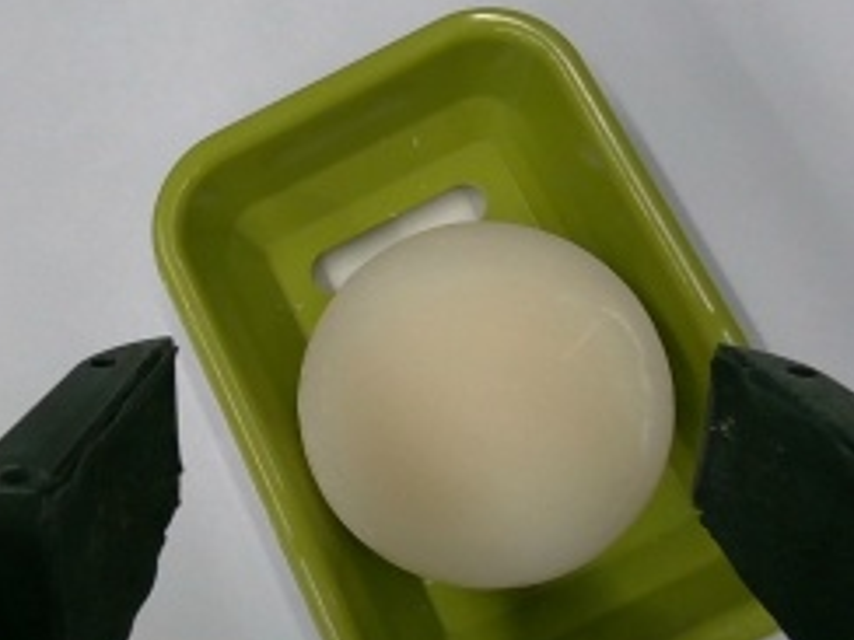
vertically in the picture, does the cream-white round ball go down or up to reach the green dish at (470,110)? Up.
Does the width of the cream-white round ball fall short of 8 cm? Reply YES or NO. YES.
